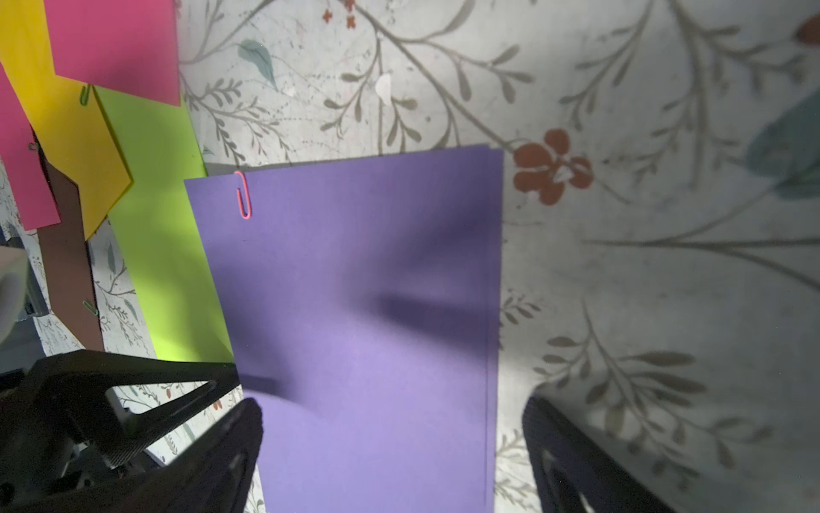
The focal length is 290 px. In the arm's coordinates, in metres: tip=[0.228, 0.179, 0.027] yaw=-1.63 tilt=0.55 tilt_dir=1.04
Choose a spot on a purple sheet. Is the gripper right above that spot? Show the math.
Purple sheet: pixel (357, 275)
Where the gripper would land: (425, 379)
Error right in the image ≈ -0.031 m
Error up in the image ≈ 0.036 m
Image right, in the arm's axes = (cos(yaw), sin(yaw)) = (cos(-1.63), sin(-1.63)) = (-0.059, -0.998)
Image up, in the arm's axes = (-sin(yaw), cos(yaw)) = (0.998, -0.059)
Move = error right · image right + error up · image up = -0.031 · (-0.059, -0.998) + 0.036 · (0.998, -0.059) = (0.038, 0.029) m
Goal = tip + move = (0.228, 0.179) + (0.038, 0.029) = (0.266, 0.208) m
Length of the move = √(0.038² + 0.029²) = 0.048 m
Lined up (within 0.02 m)? 0.048 ≥ 0.02, so no
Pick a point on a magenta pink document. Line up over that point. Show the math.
Magenta pink document: pixel (112, 38)
Where the gripper would land: (425, 379)
Error right in the image ≈ -0.200 m
Error up in the image ≈ 0.147 m
Image right, in the arm's axes = (cos(yaw), sin(yaw)) = (cos(-1.63), sin(-1.63)) = (-0.059, -0.998)
Image up, in the arm's axes = (-sin(yaw), cos(yaw)) = (0.998, -0.059)
Move = error right · image right + error up · image up = -0.200 · (-0.059, -0.998) + 0.147 · (0.998, -0.059) = (0.159, 0.191) m
Goal = tip + move = (0.228, 0.179) + (0.159, 0.191) = (0.387, 0.370) m
Length of the move = √(0.159² + 0.191²) = 0.249 m
Lined up before moving (within 0.02 m)? 0.249 ≥ 0.02, so no
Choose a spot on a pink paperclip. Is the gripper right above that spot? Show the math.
Pink paperclip: pixel (240, 173)
Where the gripper would land: (425, 379)
Error right in the image ≈ -0.098 m
Error up in the image ≈ 0.074 m
Image right, in the arm's axes = (cos(yaw), sin(yaw)) = (cos(-1.63), sin(-1.63)) = (-0.059, -0.998)
Image up, in the arm's axes = (-sin(yaw), cos(yaw)) = (0.998, -0.059)
Move = error right · image right + error up · image up = -0.098 · (-0.059, -0.998) + 0.074 · (0.998, -0.059) = (0.080, 0.093) m
Goal = tip + move = (0.228, 0.179) + (0.080, 0.093) = (0.308, 0.272) m
Length of the move = √(0.080² + 0.093²) = 0.123 m
Lined up (within 0.02 m)? 0.123 ≥ 0.02, so no
